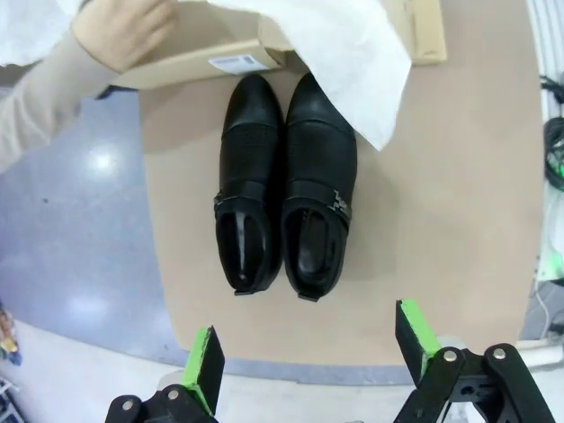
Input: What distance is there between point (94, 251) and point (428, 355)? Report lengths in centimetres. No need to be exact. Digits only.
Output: 201
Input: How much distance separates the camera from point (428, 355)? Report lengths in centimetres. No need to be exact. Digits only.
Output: 10
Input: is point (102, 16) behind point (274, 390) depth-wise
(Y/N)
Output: N
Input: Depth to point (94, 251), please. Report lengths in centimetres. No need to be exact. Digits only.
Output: 173
